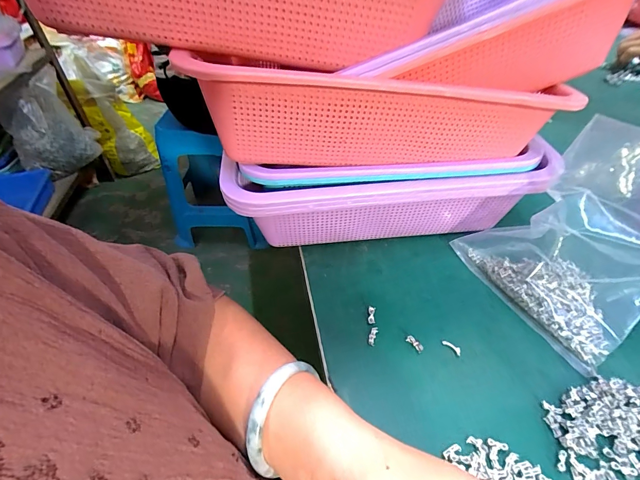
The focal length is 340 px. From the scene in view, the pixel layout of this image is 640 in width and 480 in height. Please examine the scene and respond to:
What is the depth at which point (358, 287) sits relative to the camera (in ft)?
1.040

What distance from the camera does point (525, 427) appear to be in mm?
231

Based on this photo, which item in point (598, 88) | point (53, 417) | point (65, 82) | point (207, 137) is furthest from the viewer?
point (65, 82)

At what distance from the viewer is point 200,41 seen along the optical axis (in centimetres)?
20.6

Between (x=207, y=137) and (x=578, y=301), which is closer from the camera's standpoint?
(x=578, y=301)

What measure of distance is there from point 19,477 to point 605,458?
0.305m

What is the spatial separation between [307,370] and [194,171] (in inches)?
52.11

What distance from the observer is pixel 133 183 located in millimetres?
1615

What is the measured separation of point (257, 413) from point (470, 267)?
9.31 inches

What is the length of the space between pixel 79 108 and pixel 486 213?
5.281 ft

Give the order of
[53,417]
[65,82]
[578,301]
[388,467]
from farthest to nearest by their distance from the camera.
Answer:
[65,82] → [578,301] → [388,467] → [53,417]

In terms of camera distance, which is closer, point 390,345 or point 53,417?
point 53,417

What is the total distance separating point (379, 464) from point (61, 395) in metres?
0.140

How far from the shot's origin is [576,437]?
0.220 m

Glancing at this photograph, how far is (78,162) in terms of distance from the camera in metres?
1.319

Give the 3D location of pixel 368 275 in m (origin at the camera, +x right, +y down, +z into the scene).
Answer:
(0.046, 0.034, 0.327)

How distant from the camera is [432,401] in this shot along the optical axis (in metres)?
0.245

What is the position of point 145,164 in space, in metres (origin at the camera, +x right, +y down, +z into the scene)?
(-0.841, -0.364, 1.636)

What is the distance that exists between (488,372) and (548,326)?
0.227ft

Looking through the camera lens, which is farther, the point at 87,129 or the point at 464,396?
the point at 87,129

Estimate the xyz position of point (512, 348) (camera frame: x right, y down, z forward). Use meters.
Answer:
(0.155, 0.087, 0.273)

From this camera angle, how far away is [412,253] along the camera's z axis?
1.131 ft

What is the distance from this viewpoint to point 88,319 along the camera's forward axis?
0.542 feet
